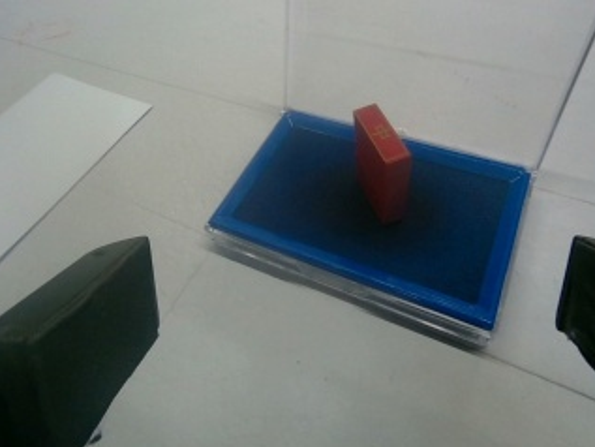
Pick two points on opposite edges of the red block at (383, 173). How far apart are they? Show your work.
Actual span ≈ 4.9 cm
Endpoints: (380, 109), (387, 223)
Apparent span = √((387 - 380)² + (223 - 109)²) = 114 px
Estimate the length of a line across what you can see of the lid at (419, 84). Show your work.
Actual span ≈ 14.9 cm
Endpoints: (288, 84), (571, 84)
Apparent span = 571 - 288 = 283 px
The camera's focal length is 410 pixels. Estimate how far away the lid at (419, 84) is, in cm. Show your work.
Distance = focal length × actual span / apparent span = 410 × 14.9 / 283 = 21.6 cm
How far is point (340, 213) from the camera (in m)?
0.192
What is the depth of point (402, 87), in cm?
23.8
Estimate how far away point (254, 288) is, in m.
0.194
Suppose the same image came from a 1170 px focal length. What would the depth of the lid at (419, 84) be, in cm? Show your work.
Distance = focal length × actual span / apparent span = 1170 × 14.9 / 283 = 61.6 cm
